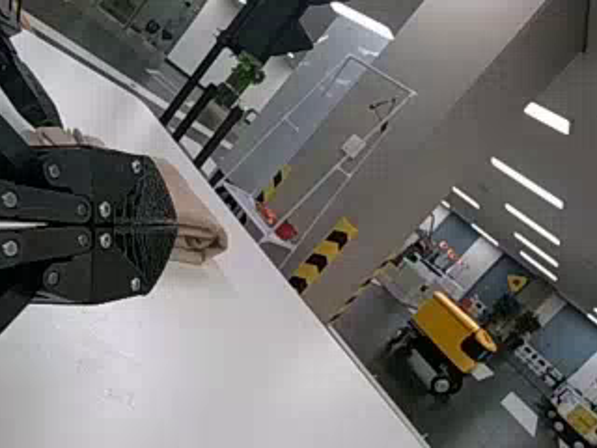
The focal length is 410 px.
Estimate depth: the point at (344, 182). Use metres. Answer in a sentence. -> The estimated depth of the point at (344, 182) from the camera is 2.327 metres.
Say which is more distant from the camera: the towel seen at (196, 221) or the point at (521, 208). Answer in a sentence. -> As for the towel seen at (196, 221) and the point at (521, 208), the farther away is the point at (521, 208).
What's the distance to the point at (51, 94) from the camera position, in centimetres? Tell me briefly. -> The depth of the point at (51, 94) is 70.1 centimetres.
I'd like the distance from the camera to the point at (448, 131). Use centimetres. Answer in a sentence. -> In this image, the depth of the point at (448, 131) is roughly 236.4 centimetres.
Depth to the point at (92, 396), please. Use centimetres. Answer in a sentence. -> Relative to the camera, the point at (92, 396) sits at a depth of 27.3 centimetres.
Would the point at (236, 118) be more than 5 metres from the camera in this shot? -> no
